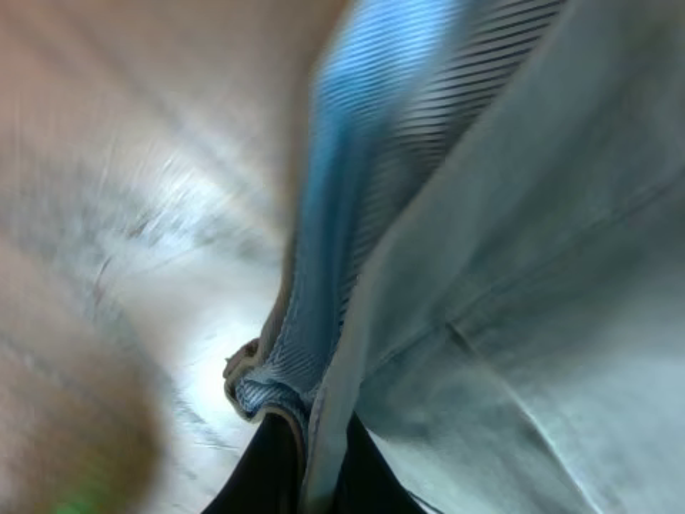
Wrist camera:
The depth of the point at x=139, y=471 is 14 cm.
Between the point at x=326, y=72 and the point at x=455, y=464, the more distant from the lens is the point at x=455, y=464.
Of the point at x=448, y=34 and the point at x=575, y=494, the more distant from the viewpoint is the point at x=575, y=494.
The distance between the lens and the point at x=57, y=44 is 10 cm.
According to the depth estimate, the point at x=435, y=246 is 12 cm from the camera.
